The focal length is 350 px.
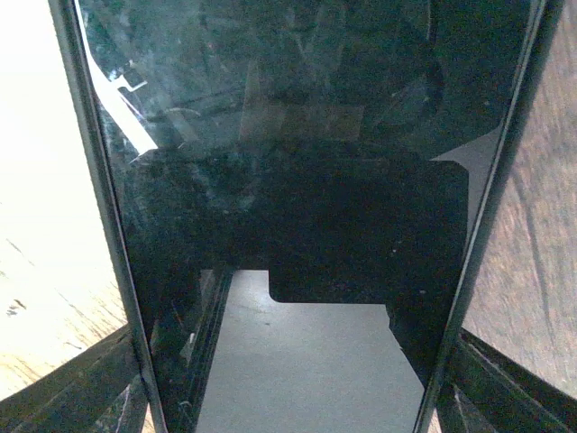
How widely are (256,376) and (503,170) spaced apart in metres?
0.07

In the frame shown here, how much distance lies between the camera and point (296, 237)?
0.240ft

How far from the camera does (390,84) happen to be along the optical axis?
6.1 centimetres

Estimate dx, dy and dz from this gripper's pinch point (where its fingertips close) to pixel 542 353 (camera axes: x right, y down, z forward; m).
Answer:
(0.071, 0.004, 0.003)

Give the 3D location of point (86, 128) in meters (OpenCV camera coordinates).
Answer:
(-0.038, -0.016, 0.065)

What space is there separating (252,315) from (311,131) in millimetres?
44

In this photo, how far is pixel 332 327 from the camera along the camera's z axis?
83 mm

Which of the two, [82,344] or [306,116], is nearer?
[306,116]

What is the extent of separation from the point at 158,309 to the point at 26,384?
67mm

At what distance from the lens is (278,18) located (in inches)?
2.24

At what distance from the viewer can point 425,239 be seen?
73 millimetres

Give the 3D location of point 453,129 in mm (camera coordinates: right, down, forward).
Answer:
(31, -16, 64)

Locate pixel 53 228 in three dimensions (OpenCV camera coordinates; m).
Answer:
(-0.056, 0.003, 0.084)

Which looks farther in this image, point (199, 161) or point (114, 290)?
point (114, 290)

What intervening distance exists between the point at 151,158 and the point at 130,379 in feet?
0.14

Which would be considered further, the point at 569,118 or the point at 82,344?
the point at 82,344

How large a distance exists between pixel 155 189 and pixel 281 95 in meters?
0.03

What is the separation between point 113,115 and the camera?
0.06 metres

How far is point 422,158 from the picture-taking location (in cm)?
6.6

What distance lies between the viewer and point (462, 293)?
78mm

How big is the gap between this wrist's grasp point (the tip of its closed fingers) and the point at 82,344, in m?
0.06

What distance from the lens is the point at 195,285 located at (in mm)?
78

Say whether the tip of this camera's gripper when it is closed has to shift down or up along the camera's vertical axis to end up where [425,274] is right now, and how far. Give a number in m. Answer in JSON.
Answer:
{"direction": "up", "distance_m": 0.022}

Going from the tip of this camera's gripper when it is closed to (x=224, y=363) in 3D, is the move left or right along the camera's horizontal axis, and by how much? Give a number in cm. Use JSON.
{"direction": "left", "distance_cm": 1.7}

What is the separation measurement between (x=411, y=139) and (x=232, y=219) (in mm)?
38
